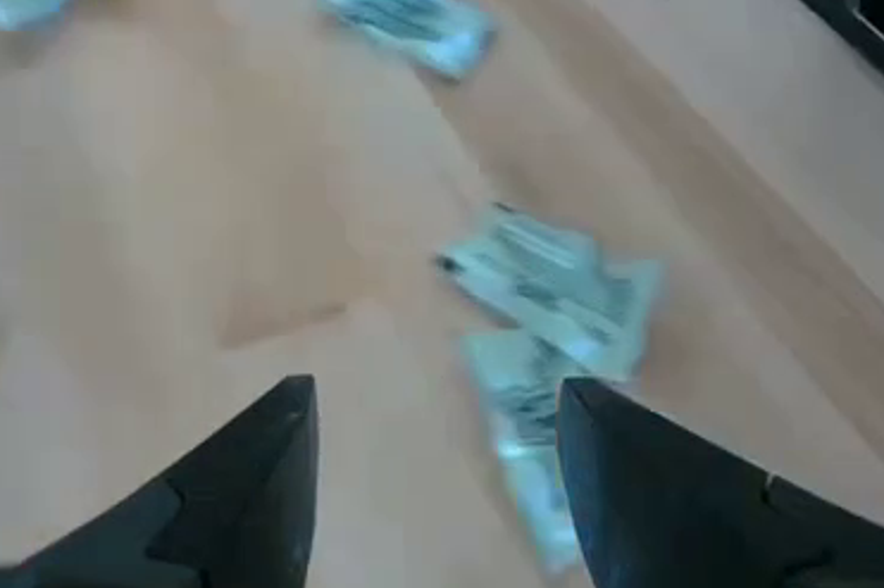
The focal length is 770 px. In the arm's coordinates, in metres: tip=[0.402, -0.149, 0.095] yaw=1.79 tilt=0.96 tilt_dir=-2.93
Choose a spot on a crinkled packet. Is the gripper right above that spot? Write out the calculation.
Crinkled packet: at (394, 5)
Going straight down, the gripper lands at: (414, 560)
Gap right in the picture ≈ -0.002 m
Gap up in the picture ≈ 0.174 m
Picture right, in the arm's axes = (cos(yaw), sin(yaw)) = (cos(1.79), sin(1.79)) = (-0.217, 0.976)
Picture up, in the arm's axes = (-sin(yaw), cos(yaw)) = (-0.976, -0.217)
Move = gap right × picture right + gap up × picture up = -0.002 × (-0.217, 0.976) + 0.174 × (-0.976, -0.217) = (-0.169, -0.040) m
New position = tip + move = (0.402, -0.149) + (-0.169, -0.040) = (0.233, -0.189) m
Distance to move = √((-0.169)² + (-0.040)²) = 0.174 m
Lined up (within 0.02 m)? 0.174 ≥ 0.02, so no
